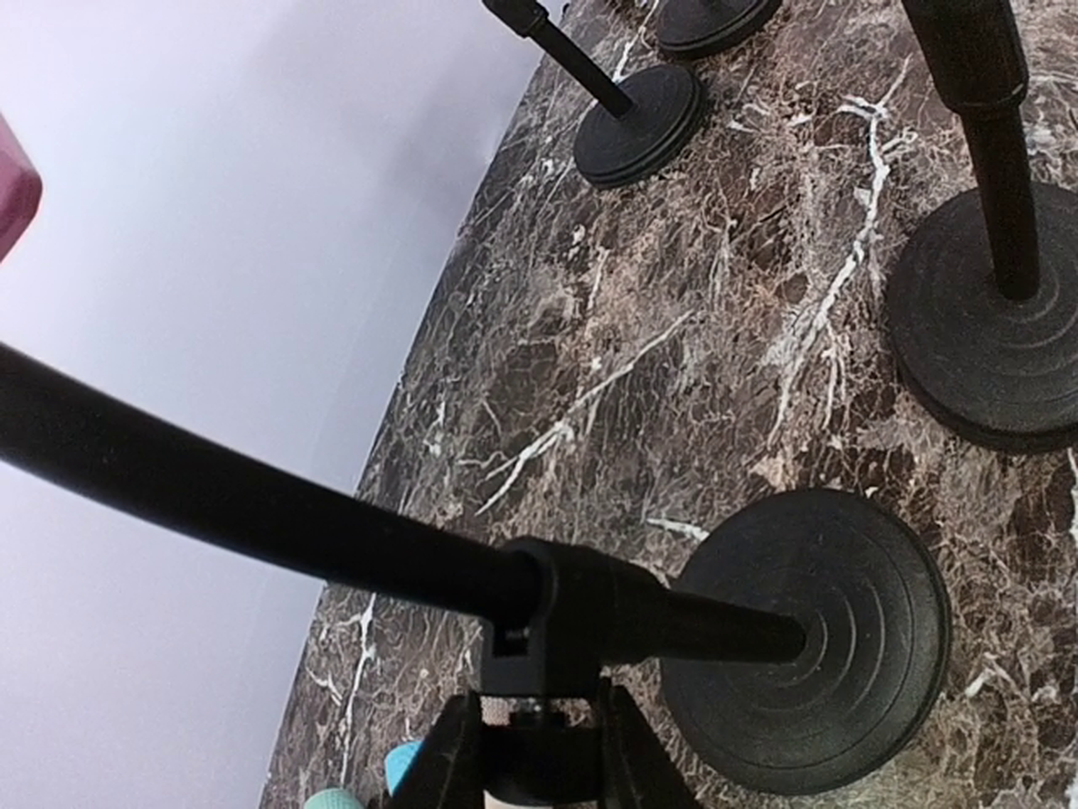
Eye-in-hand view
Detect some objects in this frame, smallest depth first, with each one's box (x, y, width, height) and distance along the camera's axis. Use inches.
- black microphone stand: [0, 344, 950, 465], 6.5 in
- blue object: [386, 742, 35, 54], 9.7 in
- black microphone stand: [483, 0, 223, 189], 13.6 in

